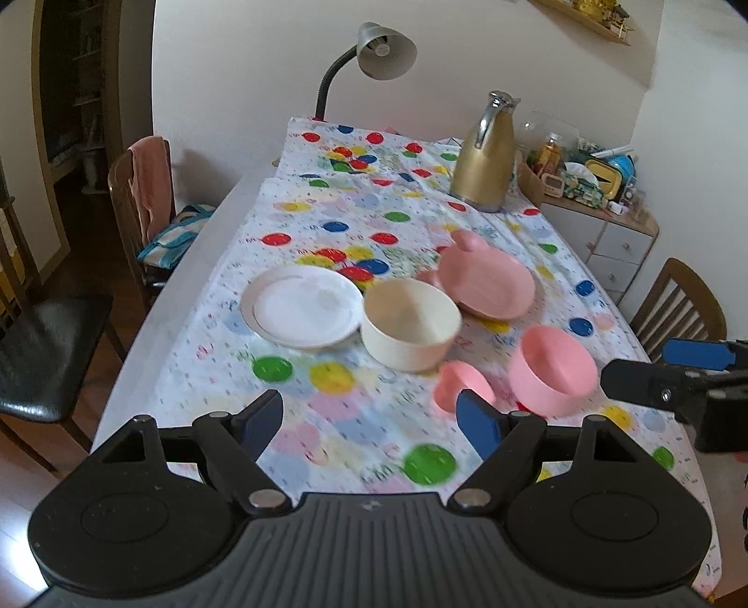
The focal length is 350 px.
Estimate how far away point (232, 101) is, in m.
0.944
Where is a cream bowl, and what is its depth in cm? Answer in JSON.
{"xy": [410, 325], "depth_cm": 44.3}
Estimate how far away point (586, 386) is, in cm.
35.3
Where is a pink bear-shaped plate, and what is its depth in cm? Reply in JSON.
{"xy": [486, 280], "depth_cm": 55.8}
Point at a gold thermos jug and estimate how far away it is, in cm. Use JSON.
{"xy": [484, 159], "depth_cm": 71.1}
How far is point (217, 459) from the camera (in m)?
0.070
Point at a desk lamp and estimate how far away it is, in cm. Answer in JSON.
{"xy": [381, 52], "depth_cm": 66.1}
